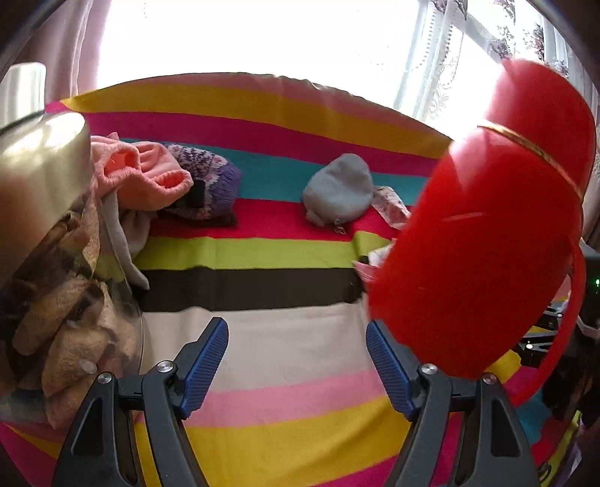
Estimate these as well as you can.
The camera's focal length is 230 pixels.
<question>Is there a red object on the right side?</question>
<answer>Yes, a large red object with a thin gold band is on the right.</answer>
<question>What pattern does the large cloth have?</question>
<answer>It has wide, multicoloured stripes.</answer>
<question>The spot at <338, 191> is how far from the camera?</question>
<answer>250 mm</answer>
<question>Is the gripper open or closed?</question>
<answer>It is open.</answer>
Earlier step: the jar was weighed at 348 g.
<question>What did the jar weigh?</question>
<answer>348 g</answer>
